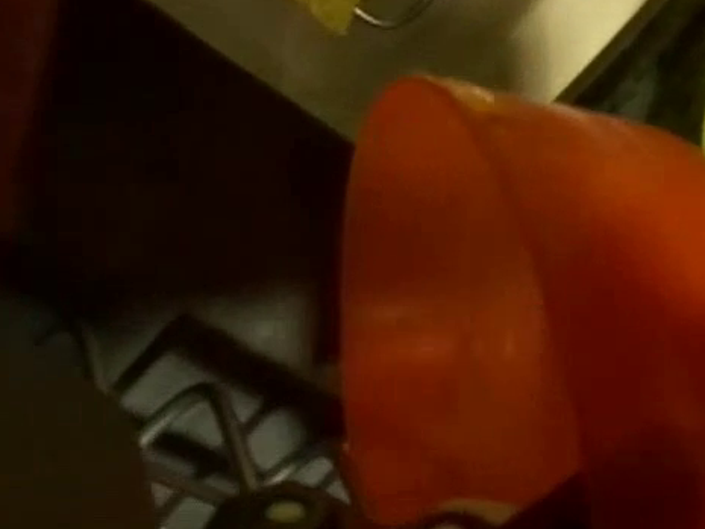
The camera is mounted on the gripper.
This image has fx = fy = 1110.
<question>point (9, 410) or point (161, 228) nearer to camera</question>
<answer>Point (9, 410).</answer>
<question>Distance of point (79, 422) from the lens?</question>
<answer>0.165 meters.</answer>
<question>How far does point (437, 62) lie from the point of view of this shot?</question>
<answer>0.320 meters.</answer>
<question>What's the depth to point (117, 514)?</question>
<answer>0.151 meters.</answer>
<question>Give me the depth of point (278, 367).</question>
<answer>0.270 meters.</answer>
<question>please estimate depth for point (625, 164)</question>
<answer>0.169 meters.</answer>
